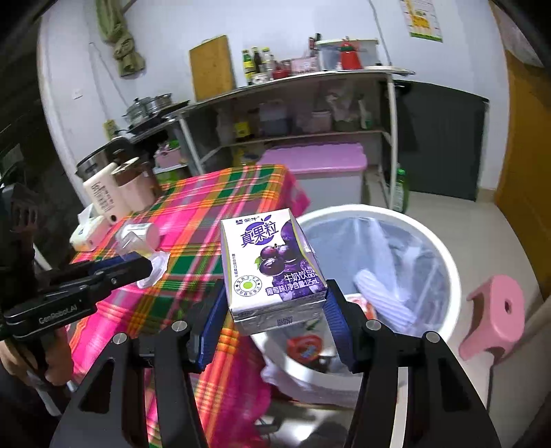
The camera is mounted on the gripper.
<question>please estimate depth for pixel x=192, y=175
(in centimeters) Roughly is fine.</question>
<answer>~111cm</answer>
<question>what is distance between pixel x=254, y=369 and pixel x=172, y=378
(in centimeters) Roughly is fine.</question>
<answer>~19cm</answer>
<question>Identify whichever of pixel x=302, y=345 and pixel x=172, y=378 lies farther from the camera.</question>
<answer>pixel x=302, y=345</answer>
